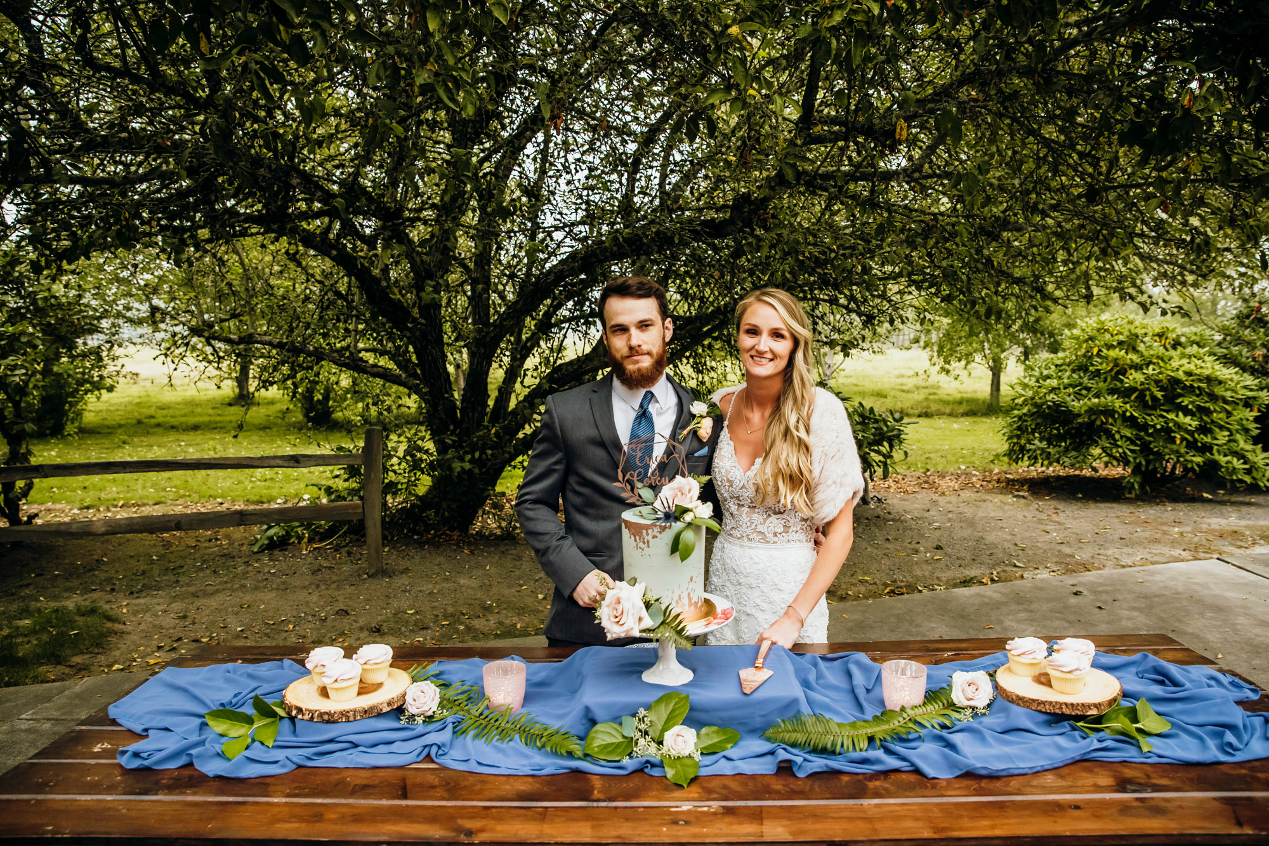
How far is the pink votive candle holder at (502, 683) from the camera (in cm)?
224.6
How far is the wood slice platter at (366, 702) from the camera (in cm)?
227.3
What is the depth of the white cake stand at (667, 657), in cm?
230.1
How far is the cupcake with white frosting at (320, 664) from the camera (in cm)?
233.2
